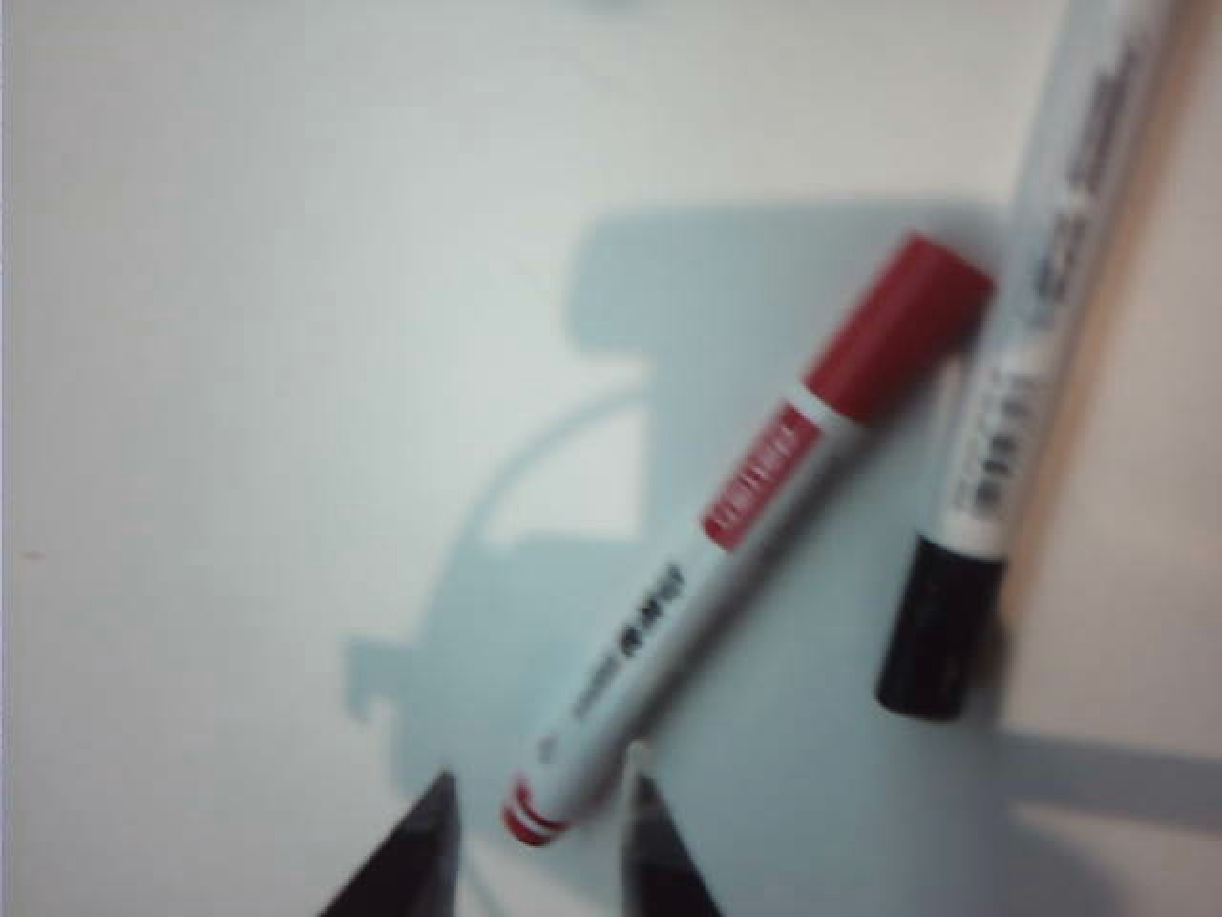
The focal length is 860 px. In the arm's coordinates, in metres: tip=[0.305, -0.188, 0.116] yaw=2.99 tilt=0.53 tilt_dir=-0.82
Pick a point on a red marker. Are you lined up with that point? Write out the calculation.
Red marker: pixel (755, 526)
Spot straight below the gripper: (746, 599)
Error right in the picture ≈ 0.003 m
Error up in the picture ≈ 0.016 m
Picture right, in the arm's axes = (cos(yaw), sin(yaw)) = (cos(2.99), sin(2.99)) = (-0.989, 0.151)
Picture up, in the arm's axes = (-sin(yaw), cos(yaw)) = (-0.151, -0.989)
Move = error right · picture right + error up · picture up = 0.003 · (-0.989, 0.151) + 0.016 · (-0.151, -0.989) = (-0.005, -0.015) m
Goal = tip + move = (0.305, -0.188) + (-0.005, -0.015) = (0.300, -0.203) m
Distance to move = √((-0.005)² + (-0.015)²) = 0.016 m
Lined up (within 0.02 m)? 0.016 < 0.02, so yes
